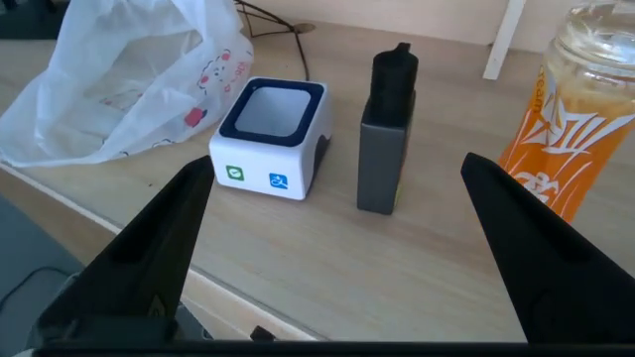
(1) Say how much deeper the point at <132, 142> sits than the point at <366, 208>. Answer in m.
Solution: 0.067
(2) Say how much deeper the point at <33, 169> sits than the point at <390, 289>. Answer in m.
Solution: 0.137
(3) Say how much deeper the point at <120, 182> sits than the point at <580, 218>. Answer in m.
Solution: 0.080
